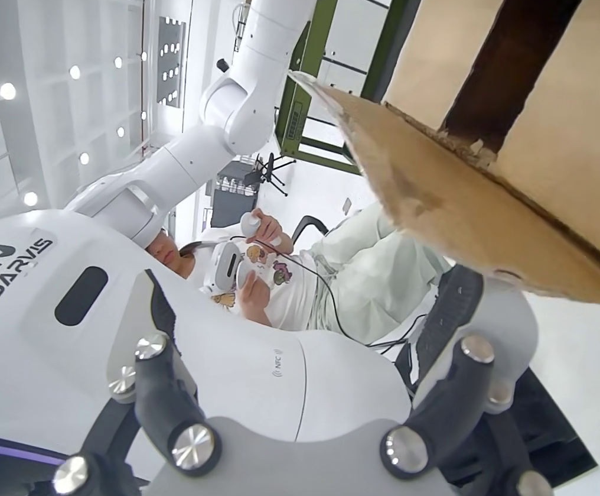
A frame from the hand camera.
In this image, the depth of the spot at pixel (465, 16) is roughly 19.9 cm.
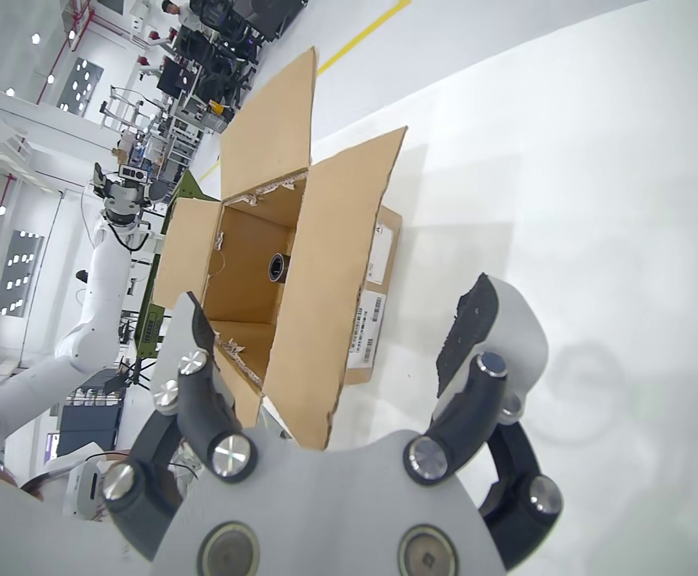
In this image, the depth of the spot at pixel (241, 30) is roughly 327.6 cm.
